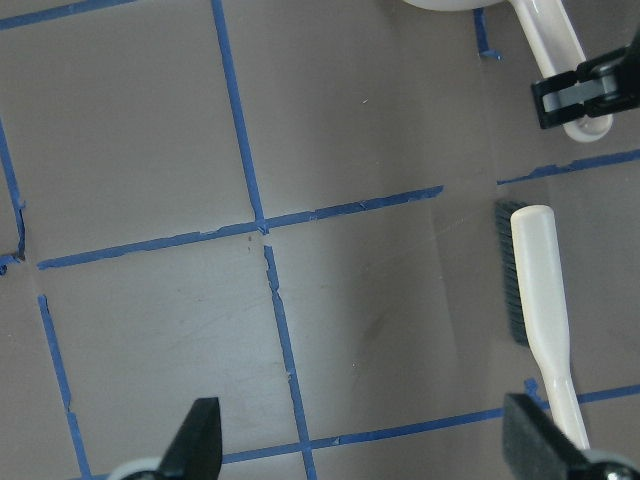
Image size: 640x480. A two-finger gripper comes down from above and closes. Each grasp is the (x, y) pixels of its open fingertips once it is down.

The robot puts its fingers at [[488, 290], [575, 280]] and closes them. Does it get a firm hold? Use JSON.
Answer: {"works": true}

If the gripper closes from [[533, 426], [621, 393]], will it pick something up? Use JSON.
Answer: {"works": false, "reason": "off_balance"}

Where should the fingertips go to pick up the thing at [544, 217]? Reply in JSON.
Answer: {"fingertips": [[508, 344], [565, 276]]}

